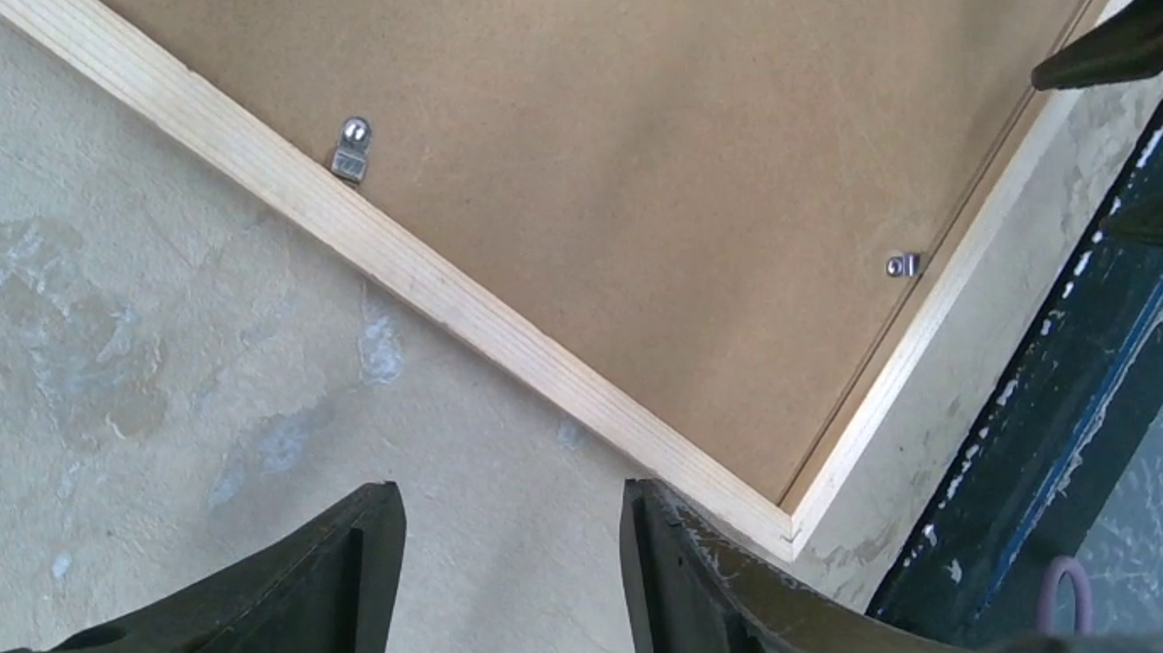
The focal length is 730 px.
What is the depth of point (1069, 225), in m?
0.33
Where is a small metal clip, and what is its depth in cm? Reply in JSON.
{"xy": [355, 139], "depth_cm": 18.2}
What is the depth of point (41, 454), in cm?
17.4
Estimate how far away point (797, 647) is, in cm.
6.6
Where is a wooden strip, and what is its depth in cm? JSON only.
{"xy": [275, 164], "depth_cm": 17.4}
